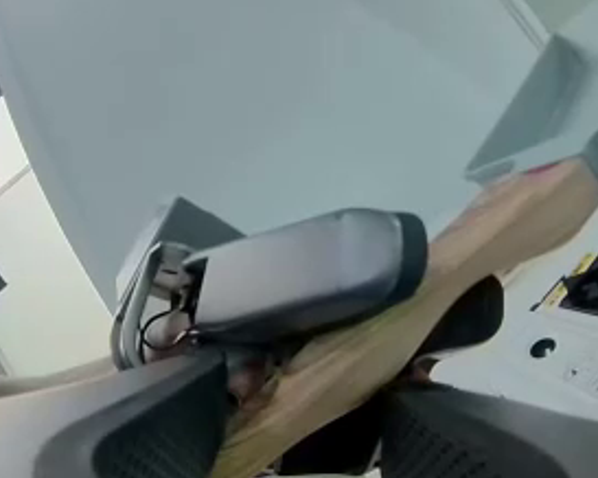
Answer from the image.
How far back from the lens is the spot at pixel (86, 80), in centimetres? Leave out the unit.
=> 107.3
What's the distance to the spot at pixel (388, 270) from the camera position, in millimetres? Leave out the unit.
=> 79
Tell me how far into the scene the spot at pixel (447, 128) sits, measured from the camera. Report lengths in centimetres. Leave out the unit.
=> 123.3
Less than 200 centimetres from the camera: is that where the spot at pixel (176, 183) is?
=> Yes
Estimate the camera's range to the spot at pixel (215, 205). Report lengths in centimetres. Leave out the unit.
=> 113.7
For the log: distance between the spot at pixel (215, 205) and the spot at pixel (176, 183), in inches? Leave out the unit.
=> 6.5
